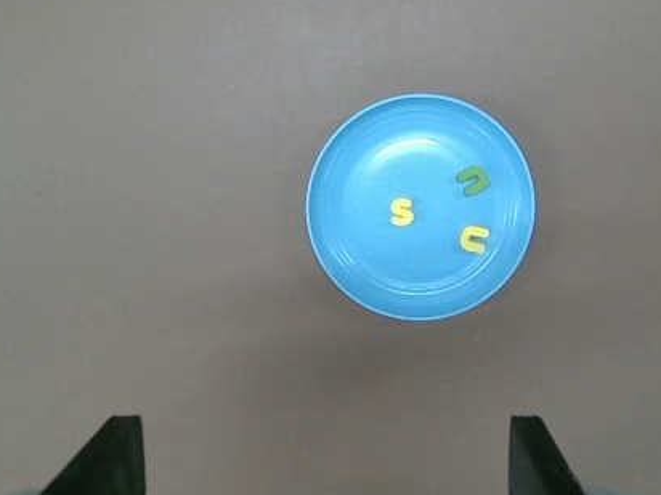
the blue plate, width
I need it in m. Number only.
0.197
